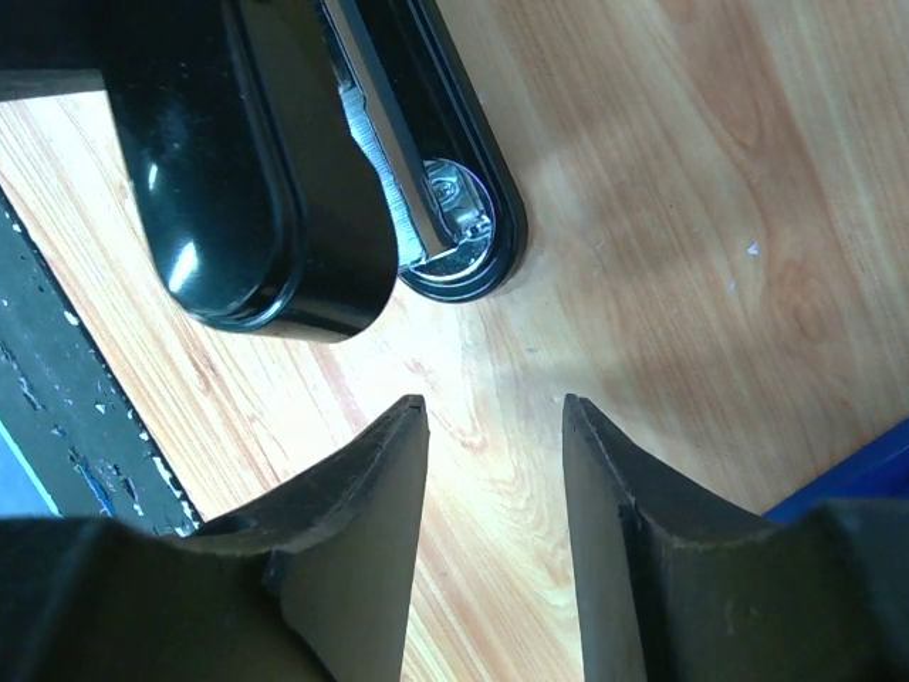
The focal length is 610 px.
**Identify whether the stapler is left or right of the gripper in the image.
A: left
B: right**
A

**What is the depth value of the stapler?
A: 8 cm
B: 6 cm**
A

